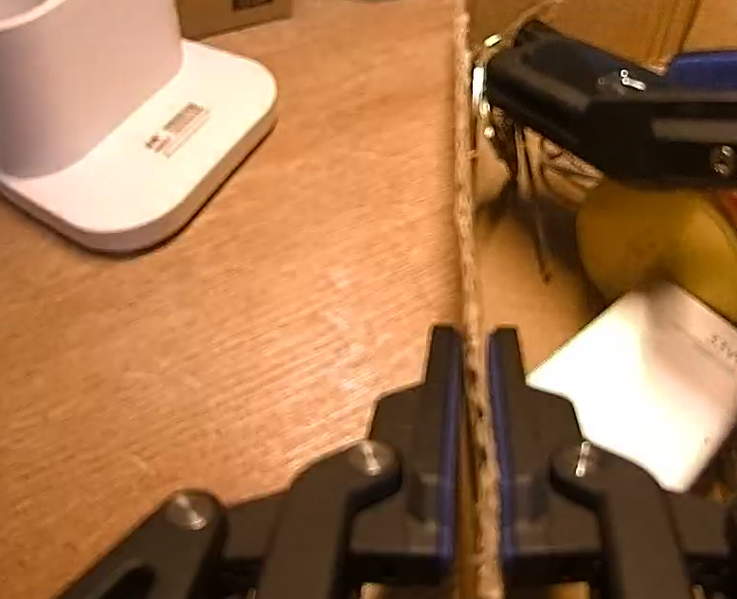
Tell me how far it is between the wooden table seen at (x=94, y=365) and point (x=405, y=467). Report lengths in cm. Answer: 11.3
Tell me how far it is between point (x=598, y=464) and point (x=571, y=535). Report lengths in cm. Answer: 1.3
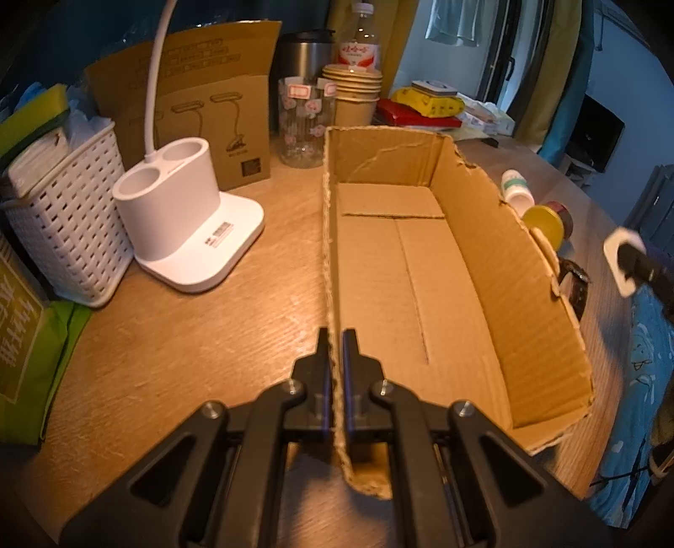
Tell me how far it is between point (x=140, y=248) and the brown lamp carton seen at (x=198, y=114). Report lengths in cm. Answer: 12.7
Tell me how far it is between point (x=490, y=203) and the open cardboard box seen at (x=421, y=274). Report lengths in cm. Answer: 8.1
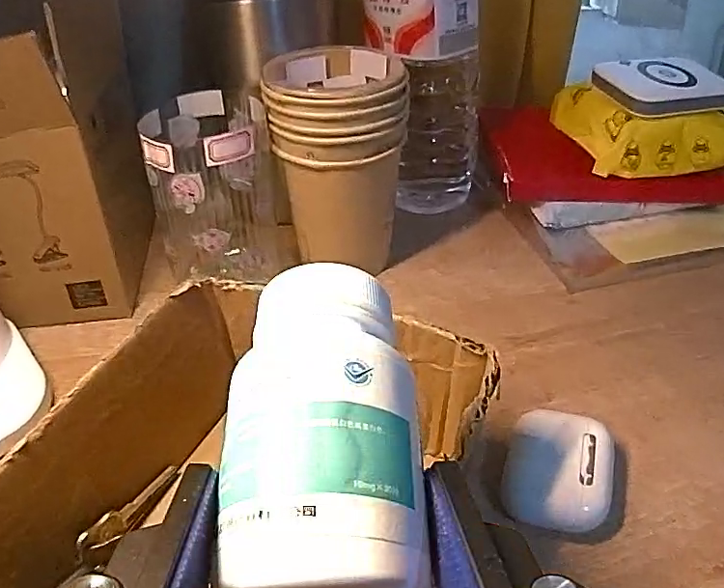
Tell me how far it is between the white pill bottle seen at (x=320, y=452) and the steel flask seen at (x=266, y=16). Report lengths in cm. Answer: 26.3
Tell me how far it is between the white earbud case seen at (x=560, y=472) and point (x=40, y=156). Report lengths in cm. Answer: 26.8
